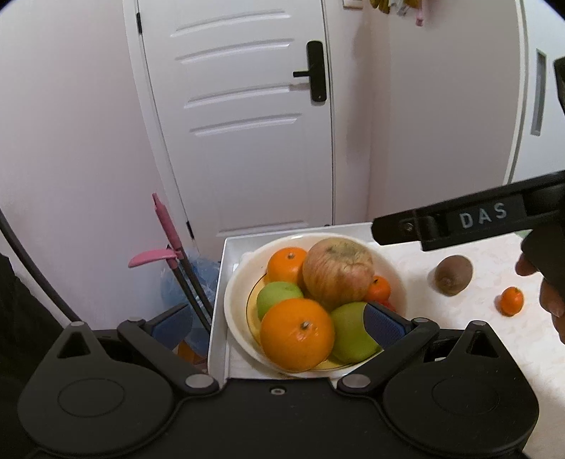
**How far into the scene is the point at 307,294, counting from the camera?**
Close to 27.0 centimeters.

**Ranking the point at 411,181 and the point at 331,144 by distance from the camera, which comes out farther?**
My answer is the point at 331,144.

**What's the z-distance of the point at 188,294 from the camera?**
Close to 55.1 centimeters.

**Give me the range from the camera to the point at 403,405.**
It's 4.6 centimeters away.

